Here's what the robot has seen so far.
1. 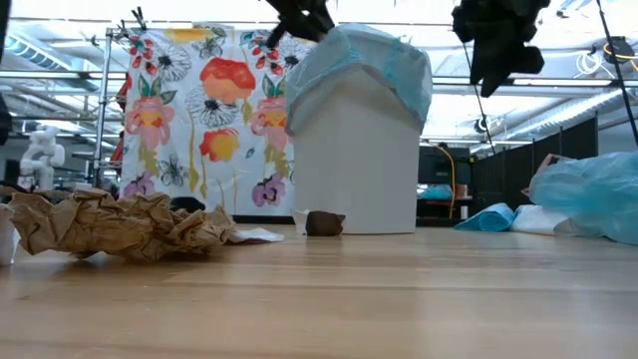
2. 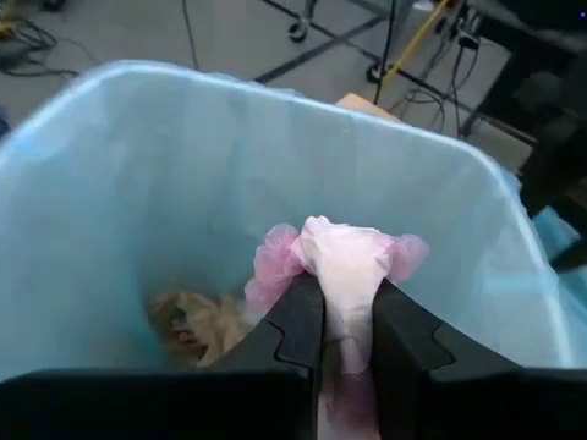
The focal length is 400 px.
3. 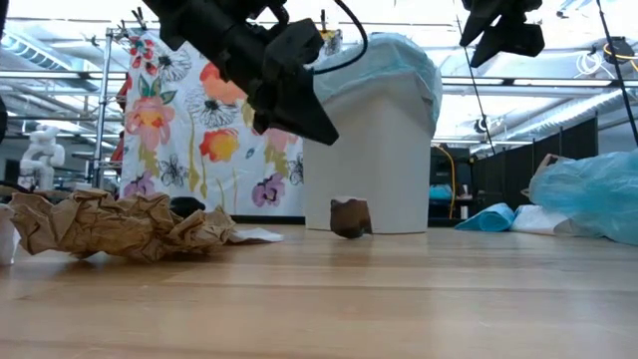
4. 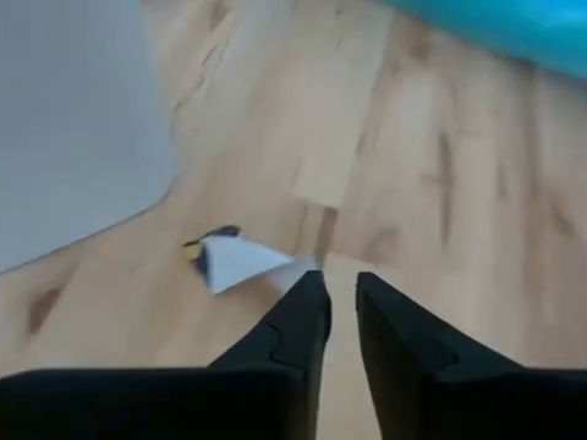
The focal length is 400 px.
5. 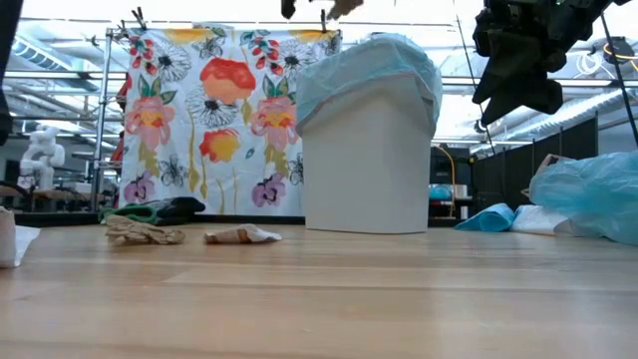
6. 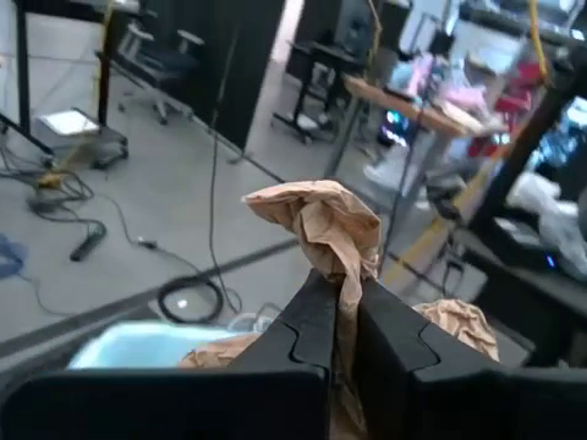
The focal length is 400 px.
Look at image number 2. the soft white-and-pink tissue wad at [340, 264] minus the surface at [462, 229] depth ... -119 mm
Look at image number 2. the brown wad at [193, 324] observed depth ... 296 mm
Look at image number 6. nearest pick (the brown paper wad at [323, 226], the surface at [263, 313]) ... The brown paper wad at [323, 226]
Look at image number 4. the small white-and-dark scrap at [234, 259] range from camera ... 226 mm
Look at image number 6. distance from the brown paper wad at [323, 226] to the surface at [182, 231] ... 2350 mm
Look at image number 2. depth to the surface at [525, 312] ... 166 mm
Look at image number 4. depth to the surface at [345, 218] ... 251 mm
